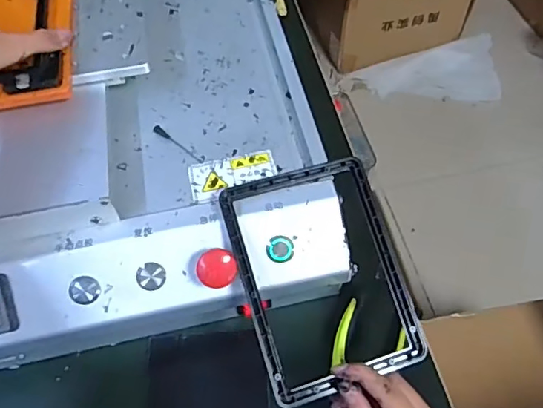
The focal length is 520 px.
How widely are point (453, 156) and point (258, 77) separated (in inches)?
52.25

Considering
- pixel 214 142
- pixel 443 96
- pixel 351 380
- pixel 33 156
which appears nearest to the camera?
pixel 351 380

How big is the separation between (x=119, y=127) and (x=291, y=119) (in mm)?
149

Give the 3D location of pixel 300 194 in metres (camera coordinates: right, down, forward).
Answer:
(0.023, -0.007, 0.408)

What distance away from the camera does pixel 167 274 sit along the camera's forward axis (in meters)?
0.401

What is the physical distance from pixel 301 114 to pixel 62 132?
0.649 feet

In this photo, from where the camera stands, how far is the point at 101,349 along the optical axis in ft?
1.552

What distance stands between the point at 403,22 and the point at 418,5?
6.7 centimetres

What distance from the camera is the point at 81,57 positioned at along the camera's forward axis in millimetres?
450

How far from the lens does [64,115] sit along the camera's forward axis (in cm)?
42.2

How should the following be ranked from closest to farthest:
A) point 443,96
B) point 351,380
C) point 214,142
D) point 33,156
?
point 351,380 < point 33,156 < point 214,142 < point 443,96

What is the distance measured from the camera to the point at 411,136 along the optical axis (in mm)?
1695

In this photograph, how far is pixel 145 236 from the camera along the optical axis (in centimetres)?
39.6

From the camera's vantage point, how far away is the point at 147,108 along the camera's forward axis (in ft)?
1.536

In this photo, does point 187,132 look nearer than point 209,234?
No

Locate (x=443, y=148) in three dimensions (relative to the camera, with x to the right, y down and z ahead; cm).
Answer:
(56.6, -18.1, 167.3)

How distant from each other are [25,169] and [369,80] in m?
1.475

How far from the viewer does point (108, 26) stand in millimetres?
471

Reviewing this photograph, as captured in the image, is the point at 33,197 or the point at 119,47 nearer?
the point at 33,197

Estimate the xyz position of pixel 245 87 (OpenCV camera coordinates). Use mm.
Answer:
(-24, -109, 481)

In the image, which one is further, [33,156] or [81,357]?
[81,357]

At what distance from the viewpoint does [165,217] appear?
0.404m

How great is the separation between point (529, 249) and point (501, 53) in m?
0.718
